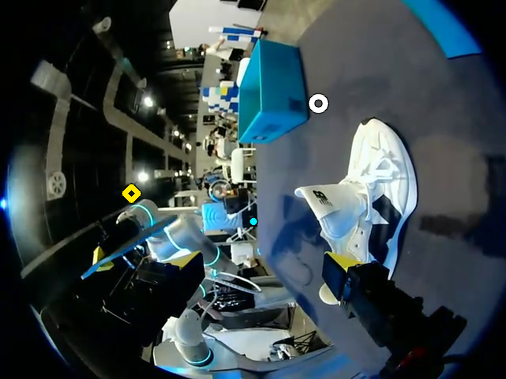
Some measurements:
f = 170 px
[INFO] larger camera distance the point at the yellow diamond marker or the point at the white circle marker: point at the yellow diamond marker
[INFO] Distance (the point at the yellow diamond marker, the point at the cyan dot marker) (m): 4.9
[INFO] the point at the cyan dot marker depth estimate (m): 3.5
